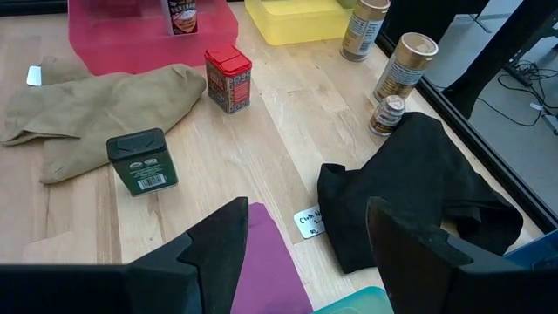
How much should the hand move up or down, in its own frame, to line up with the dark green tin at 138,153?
44 mm down
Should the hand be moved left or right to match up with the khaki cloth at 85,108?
Left
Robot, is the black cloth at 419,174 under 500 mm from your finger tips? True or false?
True
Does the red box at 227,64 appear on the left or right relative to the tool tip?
Left
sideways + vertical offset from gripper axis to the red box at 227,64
85 mm left, 40 mm up
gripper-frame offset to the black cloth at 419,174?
177 mm right, 98 mm down, 255 mm forward
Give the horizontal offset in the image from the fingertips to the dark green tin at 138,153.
160 mm left
